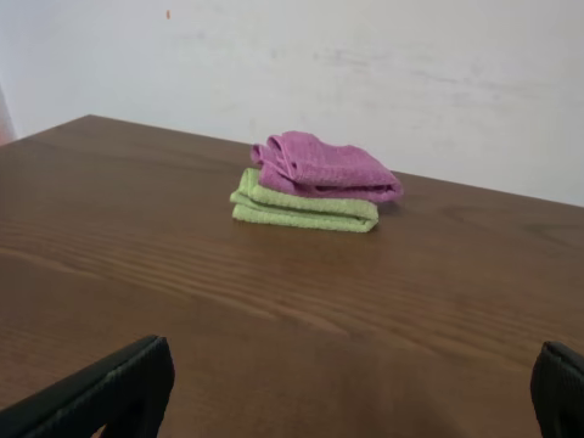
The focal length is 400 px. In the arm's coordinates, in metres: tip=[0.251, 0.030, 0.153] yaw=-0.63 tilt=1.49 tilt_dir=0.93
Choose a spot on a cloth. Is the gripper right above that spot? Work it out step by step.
Cloth: at (271, 207)
Spot straight below the gripper: below the picture
Gap right in the picture ~ -0.069 m
Gap up in the picture ~ 0.317 m
Picture right, in the arm's axes = (cos(yaw), sin(yaw)) = (cos(-0.63), sin(-0.63)) = (0.808, -0.589)
Picture up, in the arm's axes = (-sin(yaw), cos(yaw)) = (0.589, 0.808)
Move = gap right * picture right + gap up * picture up = -0.069 * (0.808, -0.589) + 0.317 * (0.589, 0.808) = (0.131, 0.297) m
Goal = tip + move = (0.251, 0.030) + (0.131, 0.297) = (0.382, 0.327) m
Length of the move = sqrt(0.131**2 + 0.297**2) = 0.325 m
Lined up (within 0.02 m)? 0.325 >= 0.02, so no
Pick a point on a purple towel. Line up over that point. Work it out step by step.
Purple towel: at (313, 169)
Spot straight below the gripper: below the picture
Gap right in the picture ~ -0.028 m
Gap up in the picture ~ 0.324 m
Picture right, in the arm's axes = (cos(yaw), sin(yaw)) = (cos(-0.63), sin(-0.63)) = (0.808, -0.589)
Picture up, in the arm's axes = (-sin(yaw), cos(yaw)) = (0.589, 0.808)
Move = gap right * picture right + gap up * picture up = -0.028 * (0.808, -0.589) + 0.324 * (0.589, 0.808) = (0.168, 0.278) m
Goal = tip + move = (0.251, 0.030) + (0.168, 0.278) = (0.419, 0.308) m
Length of the move = sqrt(0.168**2 + 0.278**2) = 0.325 m
Lined up before moving (within 0.02 m)? 0.325 >= 0.02, so no
